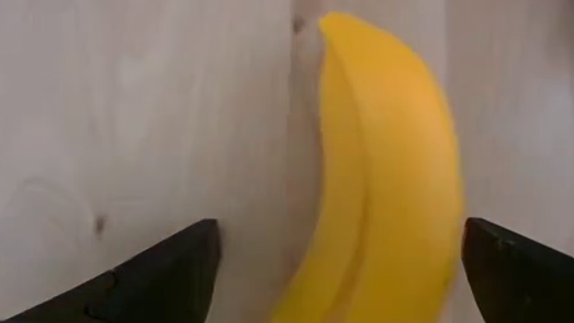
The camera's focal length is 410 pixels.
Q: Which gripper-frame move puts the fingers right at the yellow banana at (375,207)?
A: 8 mm to the right / 17 mm up / 18 mm back.
